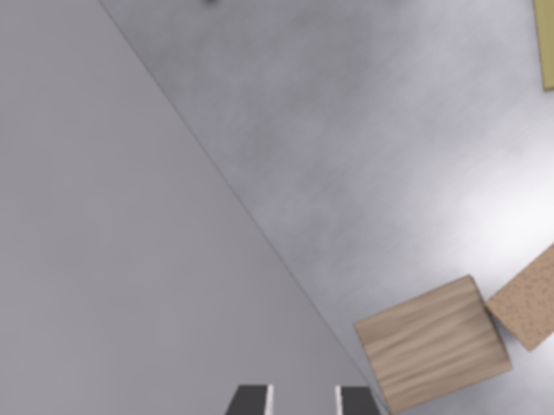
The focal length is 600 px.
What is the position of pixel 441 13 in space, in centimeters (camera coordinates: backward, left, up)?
(-45.4, -12.2, 14.2)

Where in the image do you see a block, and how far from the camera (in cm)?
(433, 345), 35.1 cm

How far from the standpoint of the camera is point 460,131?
1.433ft

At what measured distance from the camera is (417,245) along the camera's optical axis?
1.431ft

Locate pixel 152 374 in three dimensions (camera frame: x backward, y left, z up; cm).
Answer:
(-121.1, 25.1, -33.9)

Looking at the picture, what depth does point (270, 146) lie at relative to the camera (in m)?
0.487

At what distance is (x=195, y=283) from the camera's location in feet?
3.954

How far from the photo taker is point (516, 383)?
39.9cm

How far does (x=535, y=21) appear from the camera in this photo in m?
0.427

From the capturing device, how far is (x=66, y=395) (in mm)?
1274

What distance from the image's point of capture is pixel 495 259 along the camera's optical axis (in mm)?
416
